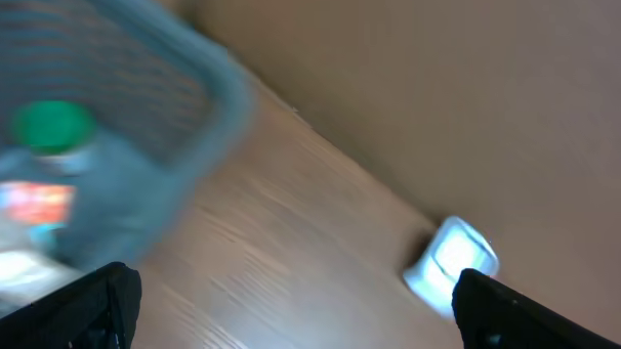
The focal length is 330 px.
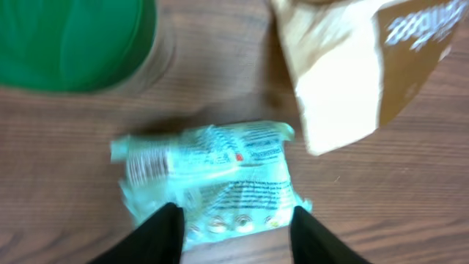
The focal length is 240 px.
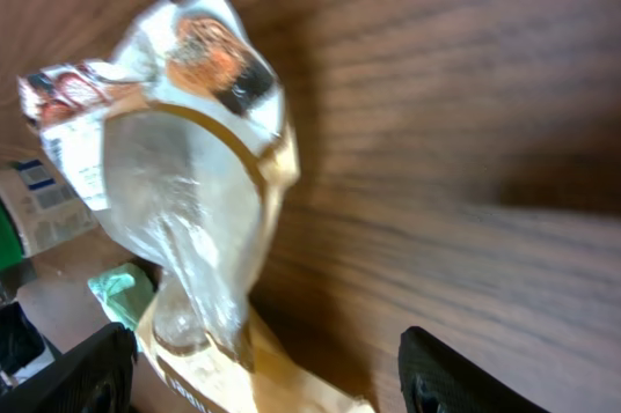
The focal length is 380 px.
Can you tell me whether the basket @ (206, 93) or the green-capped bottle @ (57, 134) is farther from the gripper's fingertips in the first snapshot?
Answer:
green-capped bottle
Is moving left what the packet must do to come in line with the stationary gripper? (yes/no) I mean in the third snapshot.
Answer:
no
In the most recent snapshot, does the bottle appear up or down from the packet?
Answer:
down
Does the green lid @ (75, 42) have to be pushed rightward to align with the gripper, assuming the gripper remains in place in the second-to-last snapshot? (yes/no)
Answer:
yes
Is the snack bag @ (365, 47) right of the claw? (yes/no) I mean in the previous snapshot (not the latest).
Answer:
yes
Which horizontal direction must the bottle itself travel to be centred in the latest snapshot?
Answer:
right
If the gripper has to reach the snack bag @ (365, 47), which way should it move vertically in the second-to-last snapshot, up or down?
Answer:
up
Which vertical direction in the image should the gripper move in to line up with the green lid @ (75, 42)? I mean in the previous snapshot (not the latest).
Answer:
up
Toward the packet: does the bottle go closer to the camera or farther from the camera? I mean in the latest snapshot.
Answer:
closer
